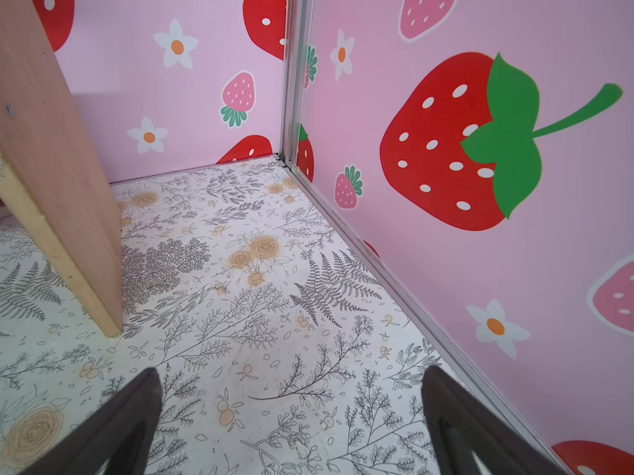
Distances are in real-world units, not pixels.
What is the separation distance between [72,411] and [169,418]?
85 mm

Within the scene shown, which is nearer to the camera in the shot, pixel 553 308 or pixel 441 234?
pixel 553 308

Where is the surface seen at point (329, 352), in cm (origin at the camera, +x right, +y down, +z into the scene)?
(1.2, 11.9, 30.0)

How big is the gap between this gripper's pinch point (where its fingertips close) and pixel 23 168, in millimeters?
206

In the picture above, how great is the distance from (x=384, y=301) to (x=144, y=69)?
19.15 inches

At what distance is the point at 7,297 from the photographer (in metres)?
0.273

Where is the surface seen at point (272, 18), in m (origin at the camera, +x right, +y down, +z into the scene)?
(-0.079, -0.358, 0.453)

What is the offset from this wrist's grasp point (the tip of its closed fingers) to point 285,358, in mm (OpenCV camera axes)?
(-24, 73, 192)

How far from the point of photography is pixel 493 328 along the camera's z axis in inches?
12.91

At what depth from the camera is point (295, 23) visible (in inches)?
18.04

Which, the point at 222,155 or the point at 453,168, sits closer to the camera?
the point at 453,168

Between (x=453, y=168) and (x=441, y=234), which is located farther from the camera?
(x=441, y=234)

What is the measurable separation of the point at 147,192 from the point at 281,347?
34.3 cm

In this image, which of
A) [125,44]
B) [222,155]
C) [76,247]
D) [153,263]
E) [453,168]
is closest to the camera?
[76,247]

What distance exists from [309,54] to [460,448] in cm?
55.1

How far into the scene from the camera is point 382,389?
283 mm

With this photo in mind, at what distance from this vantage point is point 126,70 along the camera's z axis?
1.245ft

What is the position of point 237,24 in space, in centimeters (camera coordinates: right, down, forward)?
(-13.4, -33.4, 42.8)

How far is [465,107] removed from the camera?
0.938 feet

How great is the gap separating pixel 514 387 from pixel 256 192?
43.4 centimetres

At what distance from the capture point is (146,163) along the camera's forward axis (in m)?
0.475

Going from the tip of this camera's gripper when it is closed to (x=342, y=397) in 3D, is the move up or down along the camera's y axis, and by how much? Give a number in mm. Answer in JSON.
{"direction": "down", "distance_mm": 100}

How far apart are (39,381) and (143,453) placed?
261 millimetres

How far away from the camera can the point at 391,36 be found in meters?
0.332

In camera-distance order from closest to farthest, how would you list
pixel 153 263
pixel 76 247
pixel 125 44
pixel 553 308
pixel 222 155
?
pixel 76 247
pixel 553 308
pixel 153 263
pixel 125 44
pixel 222 155

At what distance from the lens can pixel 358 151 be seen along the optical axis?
44.1 cm

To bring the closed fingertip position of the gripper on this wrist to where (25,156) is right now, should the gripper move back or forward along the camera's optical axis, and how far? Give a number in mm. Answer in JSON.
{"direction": "forward", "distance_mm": 62}
